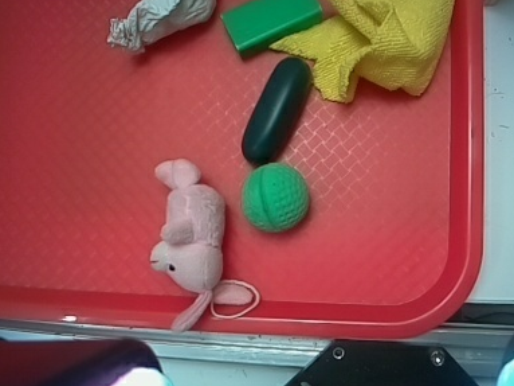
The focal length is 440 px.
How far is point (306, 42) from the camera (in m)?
0.296
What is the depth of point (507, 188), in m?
0.295
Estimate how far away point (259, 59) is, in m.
0.300
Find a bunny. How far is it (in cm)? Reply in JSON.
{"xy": [191, 234], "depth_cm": 25.6}
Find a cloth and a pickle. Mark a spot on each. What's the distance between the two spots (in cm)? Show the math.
Cloth: at (381, 32), depth ≈ 24.4 cm
Pickle: at (277, 108), depth ≈ 27.8 cm
Gap in the image plane ≈ 7.0 cm
Depth gap = 27.8 - 24.4 = 3.4 cm
Distance = √(gap in the image plane² + depth gap²) = √(7.0² + 3.4²) = 7.8 cm
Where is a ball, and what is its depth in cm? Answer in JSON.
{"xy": [275, 197], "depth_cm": 25.9}
